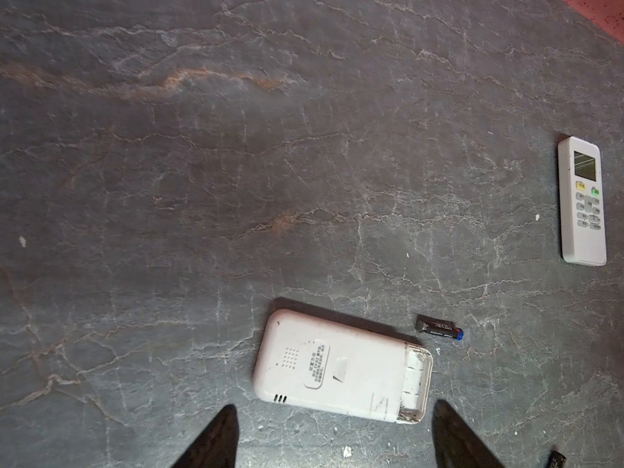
With respect to the gripper tips, the lateral displacement of the dark battery at (436,327) is 8.5 cm to the right.
With respect to the fingers, the white remote control is located on the right.
